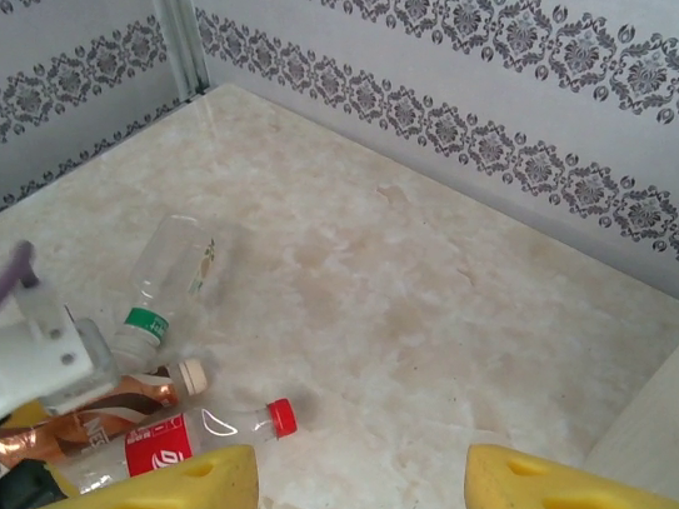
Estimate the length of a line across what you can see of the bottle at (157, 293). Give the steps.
Physical size ≈ 5.8 cm
Opposite edges: (131, 278), (183, 309)
Size in the image = √((183 − 131)² + (309 − 278)²) = 61 px
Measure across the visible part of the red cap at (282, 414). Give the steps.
Physical size ≈ 2.8 cm
Opposite edges: (278, 401), (288, 434)
Size in the image = √((288 − 278)² + (434 − 401)²) = 34 px
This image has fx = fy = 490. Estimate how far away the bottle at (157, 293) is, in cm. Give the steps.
Depth = focal length × physical size / size in the image = 490 × 5.8 / 61 = 46.6 cm
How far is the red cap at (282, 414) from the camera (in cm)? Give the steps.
Depth = focal length × physical size / size in the image = 490 × 2.8 / 34 = 40.4 cm
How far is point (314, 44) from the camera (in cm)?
63.2
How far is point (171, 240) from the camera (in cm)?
50.1
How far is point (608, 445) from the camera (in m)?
0.352
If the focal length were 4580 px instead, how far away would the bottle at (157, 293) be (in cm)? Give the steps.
Depth = focal length × physical size / size in the image = 4580 × 5.8 / 61 = 435.5 cm
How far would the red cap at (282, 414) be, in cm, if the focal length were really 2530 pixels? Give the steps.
Depth = focal length × physical size / size in the image = 2530 × 2.8 / 34 = 208.4 cm
